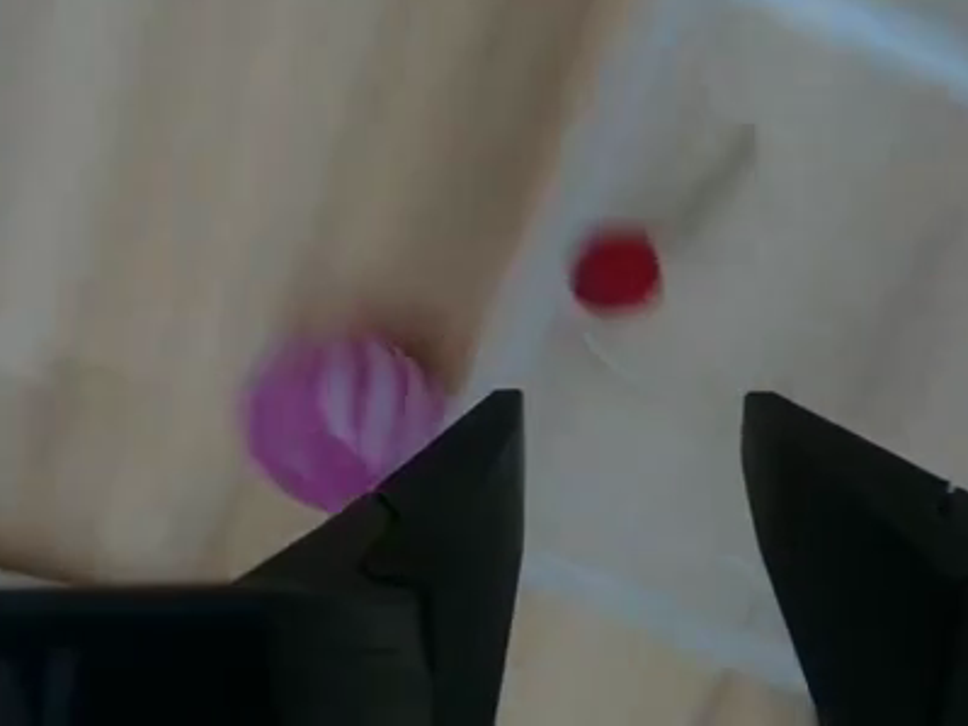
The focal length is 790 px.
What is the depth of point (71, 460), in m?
0.241
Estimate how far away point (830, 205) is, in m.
0.223
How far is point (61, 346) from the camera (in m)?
0.232
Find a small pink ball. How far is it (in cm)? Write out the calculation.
Location: (348, 406)
Edges: (271, 478), (398, 351)
Span in pixels = sqrt((398 - 271)^2 + (478 - 351)^2) = 180 px
True span: about 4.6 cm
Distance from the camera = focal length * true span / span in pixels = 790 * 4.6 / 180 = 20.2 cm
